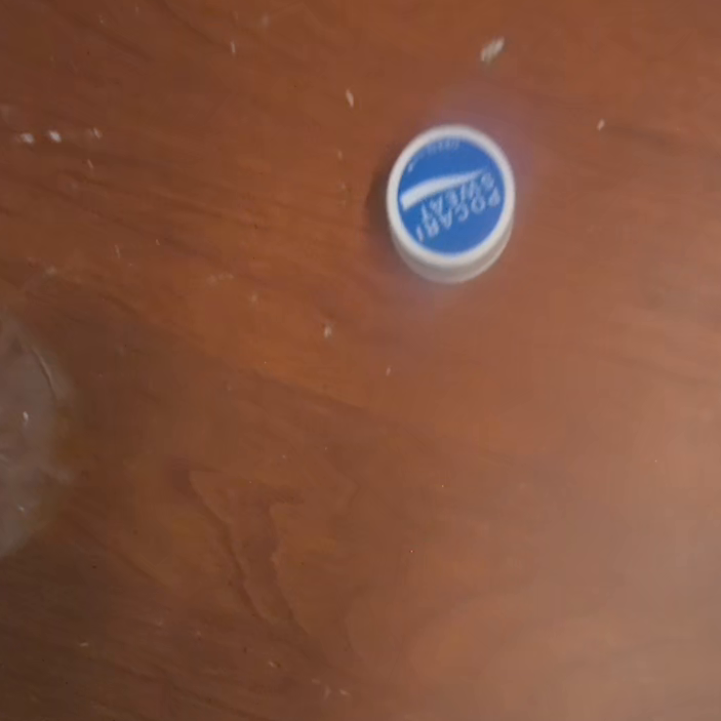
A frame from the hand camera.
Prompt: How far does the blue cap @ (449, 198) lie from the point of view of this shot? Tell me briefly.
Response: The blue cap @ (449, 198) appears at a camera distance of 16.6 cm.

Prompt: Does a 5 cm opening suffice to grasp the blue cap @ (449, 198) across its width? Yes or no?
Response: Yes

